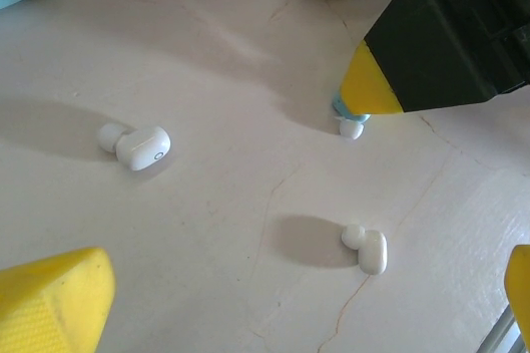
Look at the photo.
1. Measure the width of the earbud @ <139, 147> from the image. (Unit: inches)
approximately 0.6 in
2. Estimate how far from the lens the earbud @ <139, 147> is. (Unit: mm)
approximately 157 mm
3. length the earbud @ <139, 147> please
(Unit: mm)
approximately 28 mm
